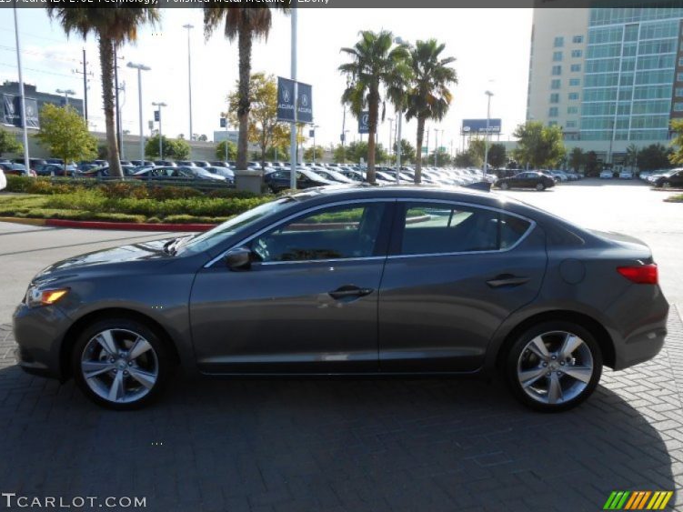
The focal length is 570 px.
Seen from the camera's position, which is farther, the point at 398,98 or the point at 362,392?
the point at 398,98

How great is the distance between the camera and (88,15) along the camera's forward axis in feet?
73.9

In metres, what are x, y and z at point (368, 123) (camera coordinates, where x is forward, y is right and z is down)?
(33.38, 1.60, -7.82)

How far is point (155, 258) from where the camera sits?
159 inches

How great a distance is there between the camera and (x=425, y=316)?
3.91m

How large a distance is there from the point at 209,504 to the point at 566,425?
8.11 feet

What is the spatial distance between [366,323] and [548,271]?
4.36 feet

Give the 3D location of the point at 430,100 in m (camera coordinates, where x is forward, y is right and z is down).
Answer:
(40.35, 6.33, -11.05)

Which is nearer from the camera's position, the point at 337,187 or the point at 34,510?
the point at 34,510

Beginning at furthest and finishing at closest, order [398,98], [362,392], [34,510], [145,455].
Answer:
[398,98]
[362,392]
[145,455]
[34,510]

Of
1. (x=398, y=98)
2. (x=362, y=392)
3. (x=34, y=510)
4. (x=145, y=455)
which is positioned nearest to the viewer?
(x=34, y=510)

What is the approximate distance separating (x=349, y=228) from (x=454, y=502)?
6.53ft

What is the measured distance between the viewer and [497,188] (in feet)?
158

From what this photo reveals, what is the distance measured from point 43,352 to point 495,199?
134 inches

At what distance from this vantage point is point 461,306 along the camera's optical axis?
3919 mm

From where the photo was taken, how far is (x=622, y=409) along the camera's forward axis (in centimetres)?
422

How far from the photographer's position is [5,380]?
4501mm

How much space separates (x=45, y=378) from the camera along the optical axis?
4.32 m

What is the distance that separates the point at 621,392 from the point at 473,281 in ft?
5.63

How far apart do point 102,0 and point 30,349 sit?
2275 cm

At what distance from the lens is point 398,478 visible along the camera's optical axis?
3218 mm

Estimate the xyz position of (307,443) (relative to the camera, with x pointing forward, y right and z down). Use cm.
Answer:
(361, -22, 120)
